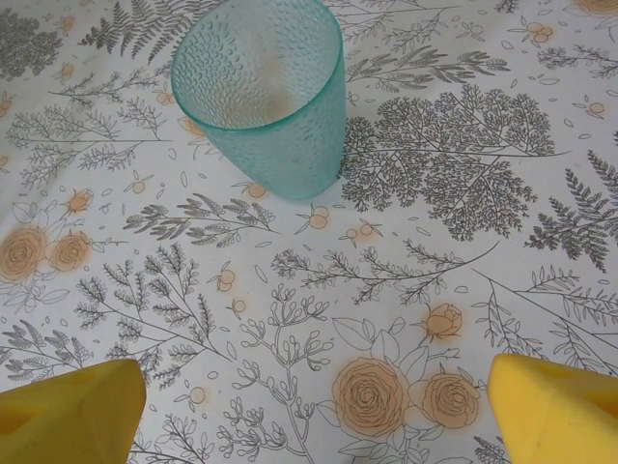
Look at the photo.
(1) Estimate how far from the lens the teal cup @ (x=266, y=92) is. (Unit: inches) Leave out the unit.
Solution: 8.8
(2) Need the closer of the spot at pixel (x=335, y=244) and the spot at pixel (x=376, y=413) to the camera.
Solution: spot at pixel (x=376, y=413)
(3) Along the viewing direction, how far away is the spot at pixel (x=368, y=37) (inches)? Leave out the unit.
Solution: 10.9
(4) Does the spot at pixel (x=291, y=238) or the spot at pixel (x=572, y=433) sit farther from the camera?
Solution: spot at pixel (x=291, y=238)
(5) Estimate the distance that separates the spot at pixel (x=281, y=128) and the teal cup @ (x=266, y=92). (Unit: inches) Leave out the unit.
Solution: 3.4
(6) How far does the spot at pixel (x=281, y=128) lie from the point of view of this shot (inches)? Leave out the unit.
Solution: 5.9
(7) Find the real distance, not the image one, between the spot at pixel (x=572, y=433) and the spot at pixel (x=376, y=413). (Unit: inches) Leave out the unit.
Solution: 5.6
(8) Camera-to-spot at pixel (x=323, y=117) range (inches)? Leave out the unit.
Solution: 6.3
